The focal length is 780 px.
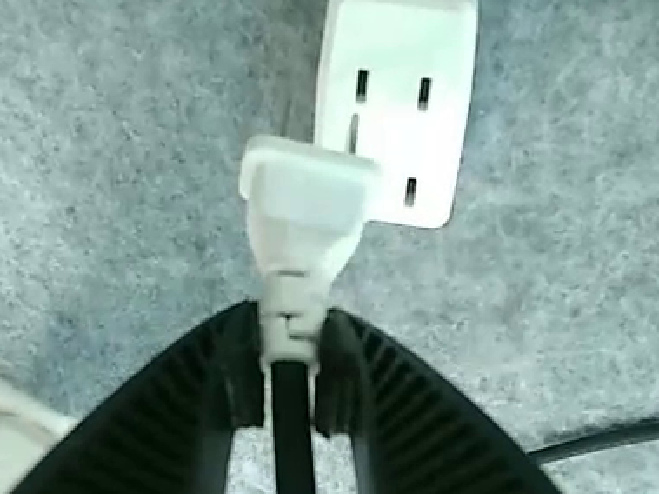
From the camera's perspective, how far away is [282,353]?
0.122m

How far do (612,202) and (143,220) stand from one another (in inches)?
4.44

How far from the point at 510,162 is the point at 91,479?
11.3cm

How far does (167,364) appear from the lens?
0.365 ft

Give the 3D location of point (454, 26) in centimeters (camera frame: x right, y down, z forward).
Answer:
(2.2, -3.9, 13.7)

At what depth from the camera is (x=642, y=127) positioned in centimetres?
16.1

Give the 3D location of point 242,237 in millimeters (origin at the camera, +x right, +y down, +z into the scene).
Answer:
(-22, -2, 196)

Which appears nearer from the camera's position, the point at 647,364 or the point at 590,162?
the point at 590,162

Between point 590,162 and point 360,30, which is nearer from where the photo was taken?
point 360,30

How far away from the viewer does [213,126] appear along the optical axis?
0.178m

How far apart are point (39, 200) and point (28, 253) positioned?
0.060 ft

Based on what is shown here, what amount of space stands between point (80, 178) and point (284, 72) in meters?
0.061

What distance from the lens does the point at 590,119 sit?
0.531 feet

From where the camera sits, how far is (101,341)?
0.740 feet

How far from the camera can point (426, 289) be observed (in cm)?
19.7

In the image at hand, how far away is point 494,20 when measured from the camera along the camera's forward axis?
5.98 inches

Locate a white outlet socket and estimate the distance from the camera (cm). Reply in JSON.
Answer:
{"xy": [400, 101], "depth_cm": 14.5}

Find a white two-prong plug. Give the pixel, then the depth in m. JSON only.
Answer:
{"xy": [306, 193], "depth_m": 0.139}
